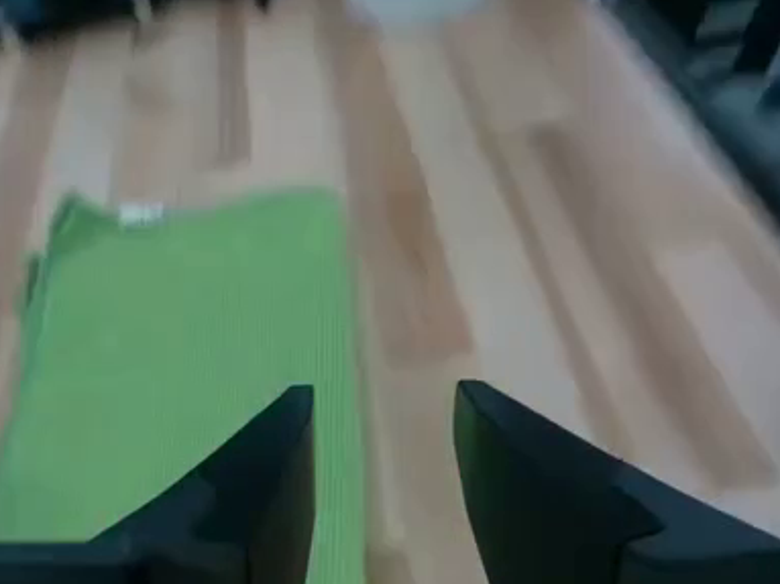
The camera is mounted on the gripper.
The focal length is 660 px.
Looking at the gripper, is the green towel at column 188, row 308 off to its left or its right?
Left
With 10 cm more along my pointing direction, would I still be short of the green towel? Write 1 for yes and 0 for no.
1
